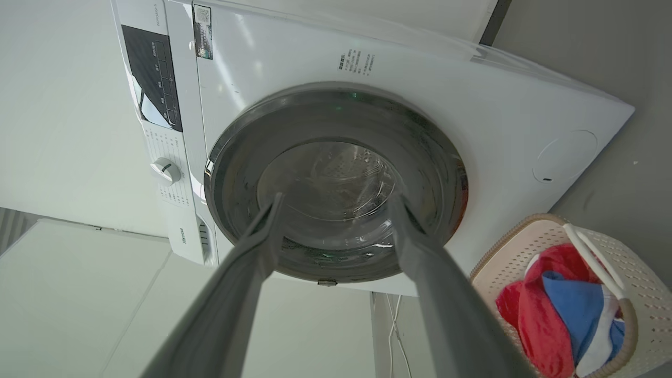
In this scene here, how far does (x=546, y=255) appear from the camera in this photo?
424mm

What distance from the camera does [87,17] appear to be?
2.695 ft

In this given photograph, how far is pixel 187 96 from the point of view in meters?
0.403

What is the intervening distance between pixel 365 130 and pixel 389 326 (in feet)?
4.163

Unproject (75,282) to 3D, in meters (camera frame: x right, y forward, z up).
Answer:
(-1.174, 1.126, -0.438)

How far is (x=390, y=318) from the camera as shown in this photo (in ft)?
4.358

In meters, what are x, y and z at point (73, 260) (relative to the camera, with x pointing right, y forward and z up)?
(-1.264, 1.209, -0.361)

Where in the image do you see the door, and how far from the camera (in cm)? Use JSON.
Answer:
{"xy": [237, 174], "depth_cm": 45.4}

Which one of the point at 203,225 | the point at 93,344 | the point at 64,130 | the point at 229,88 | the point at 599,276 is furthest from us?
the point at 64,130

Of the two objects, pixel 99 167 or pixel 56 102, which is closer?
pixel 56 102

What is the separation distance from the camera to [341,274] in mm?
628

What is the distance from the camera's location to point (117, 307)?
106.7 cm

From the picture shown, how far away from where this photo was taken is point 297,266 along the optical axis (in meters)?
0.623

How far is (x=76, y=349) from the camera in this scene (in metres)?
0.920

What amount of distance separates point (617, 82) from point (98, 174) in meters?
1.828

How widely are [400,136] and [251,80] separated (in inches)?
9.29

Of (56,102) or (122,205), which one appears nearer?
(56,102)

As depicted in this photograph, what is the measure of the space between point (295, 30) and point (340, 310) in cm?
135.9
